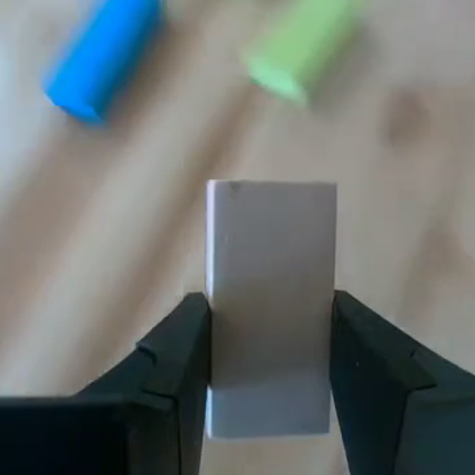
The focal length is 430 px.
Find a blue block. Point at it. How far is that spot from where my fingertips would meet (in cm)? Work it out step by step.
Where the fingertips would meet: at (268, 316), depth ≈ 11.0 cm
Blue block: at (98, 66), depth ≈ 20.6 cm
Ahead = object depth - fingertip depth = 20.6 - 11.0 = 9.6 cm
Right of the fingertips ≈ -7.3 cm
Down from the fingertips ≈ -10.4 cm
Straight-line distance = √(ahead² + right² + down²) = √(9.6² + (-7.3)² + (-10.4)²) = 15.9 cm
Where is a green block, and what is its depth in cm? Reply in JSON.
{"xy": [302, 41], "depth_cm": 20.5}
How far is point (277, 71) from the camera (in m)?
0.20
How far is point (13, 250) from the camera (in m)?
0.19
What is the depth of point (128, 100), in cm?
21.6
